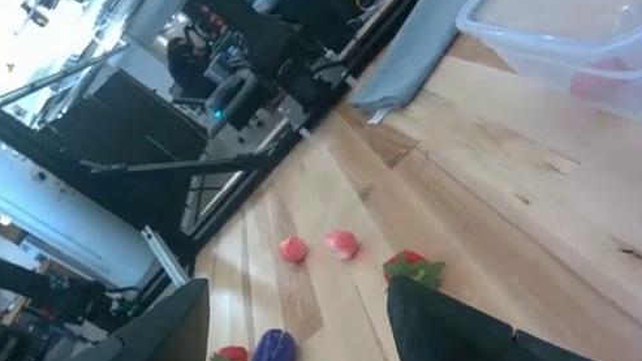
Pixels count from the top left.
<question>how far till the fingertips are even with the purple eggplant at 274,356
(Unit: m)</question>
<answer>About 0.207 metres.</answer>
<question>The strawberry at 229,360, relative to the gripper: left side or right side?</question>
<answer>Left.</answer>
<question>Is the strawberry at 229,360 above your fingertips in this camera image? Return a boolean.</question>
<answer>False.</answer>
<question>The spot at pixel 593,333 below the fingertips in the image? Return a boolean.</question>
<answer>True.</answer>
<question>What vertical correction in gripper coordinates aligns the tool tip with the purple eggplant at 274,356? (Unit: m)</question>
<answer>Down by 0.184 metres.</answer>
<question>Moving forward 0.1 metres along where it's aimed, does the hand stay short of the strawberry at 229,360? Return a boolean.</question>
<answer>True</answer>
